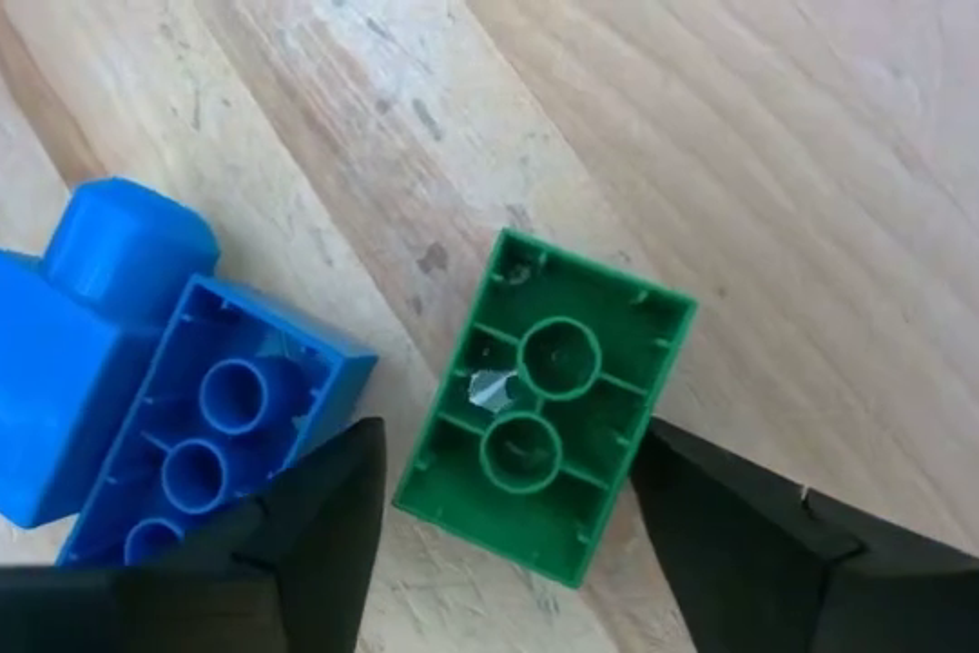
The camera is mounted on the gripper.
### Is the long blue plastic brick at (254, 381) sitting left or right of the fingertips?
left

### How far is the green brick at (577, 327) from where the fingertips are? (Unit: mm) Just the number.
31

